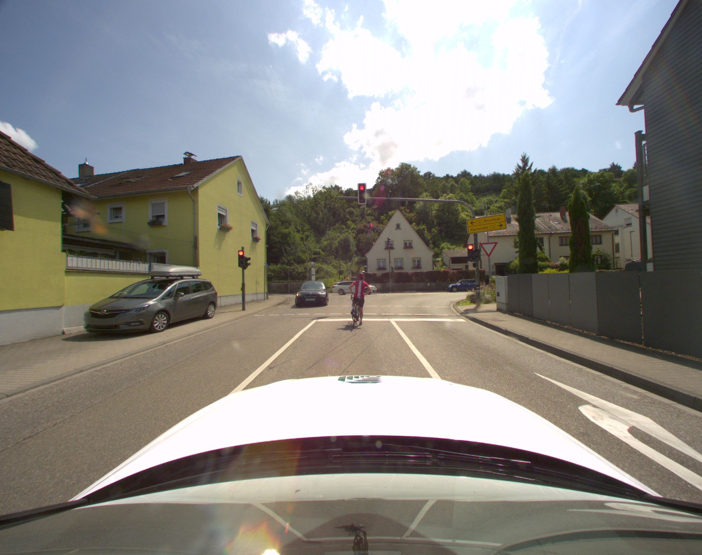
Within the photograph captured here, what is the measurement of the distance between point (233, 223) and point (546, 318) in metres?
16.8

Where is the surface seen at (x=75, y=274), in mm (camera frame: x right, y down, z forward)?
(-8391, -53, 7851)

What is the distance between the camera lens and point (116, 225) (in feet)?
47.0

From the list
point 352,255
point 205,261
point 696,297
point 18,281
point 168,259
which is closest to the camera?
point 696,297

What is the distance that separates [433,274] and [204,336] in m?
29.0

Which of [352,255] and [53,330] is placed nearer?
[53,330]

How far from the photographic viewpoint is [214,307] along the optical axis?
11052mm

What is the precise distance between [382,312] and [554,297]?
6117 millimetres

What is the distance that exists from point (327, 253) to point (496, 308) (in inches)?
1865

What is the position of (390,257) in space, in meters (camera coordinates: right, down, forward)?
(4.29, -2.26, 32.78)

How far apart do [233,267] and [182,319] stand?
25.6 ft

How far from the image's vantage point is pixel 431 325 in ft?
26.6

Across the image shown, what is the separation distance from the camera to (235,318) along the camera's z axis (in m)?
11.0

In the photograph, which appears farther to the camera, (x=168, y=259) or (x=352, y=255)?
(x=352, y=255)

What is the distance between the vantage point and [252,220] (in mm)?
19266

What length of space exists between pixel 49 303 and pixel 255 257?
12.5 metres

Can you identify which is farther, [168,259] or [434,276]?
[434,276]

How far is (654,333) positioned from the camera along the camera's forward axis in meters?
4.84

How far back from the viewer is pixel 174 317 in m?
8.79

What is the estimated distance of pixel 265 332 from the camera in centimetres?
773

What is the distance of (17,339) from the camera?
21.5ft

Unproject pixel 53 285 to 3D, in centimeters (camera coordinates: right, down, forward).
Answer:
(-838, 26, 727)

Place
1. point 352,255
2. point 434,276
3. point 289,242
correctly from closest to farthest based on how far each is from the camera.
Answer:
point 434,276, point 289,242, point 352,255
